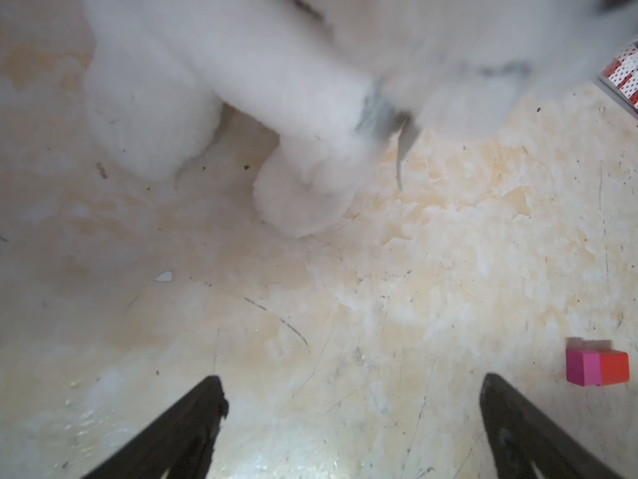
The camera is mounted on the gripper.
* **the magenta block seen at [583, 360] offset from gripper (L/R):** right 9 in
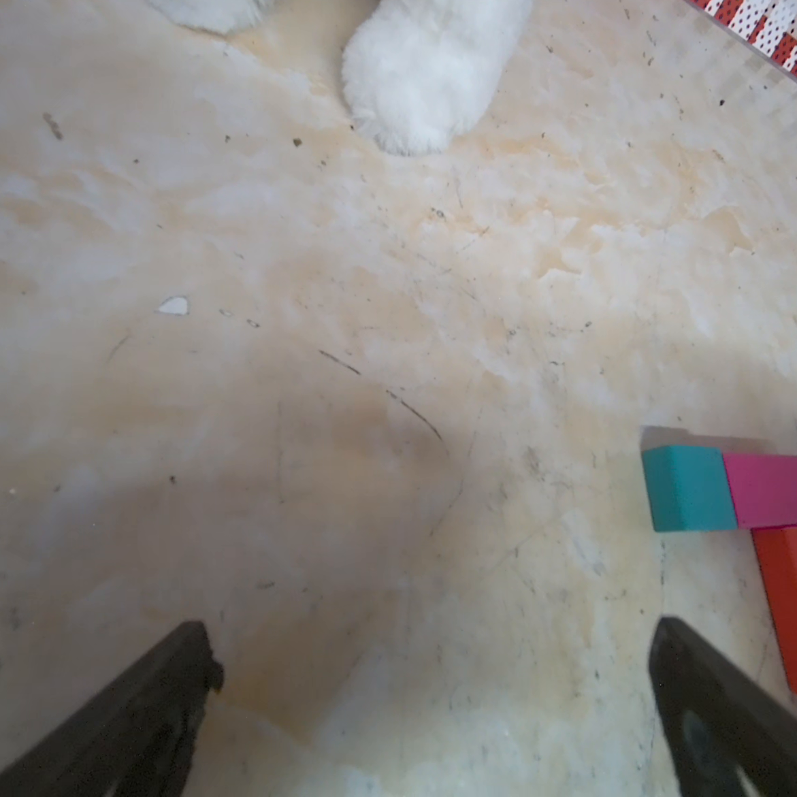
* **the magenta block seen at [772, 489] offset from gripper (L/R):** right 6 in
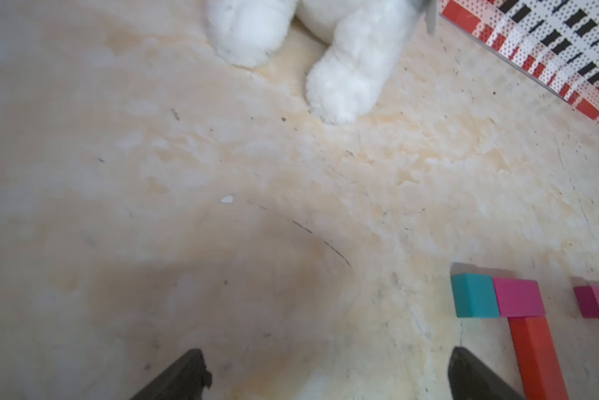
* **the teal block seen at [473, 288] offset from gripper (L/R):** right 4 in
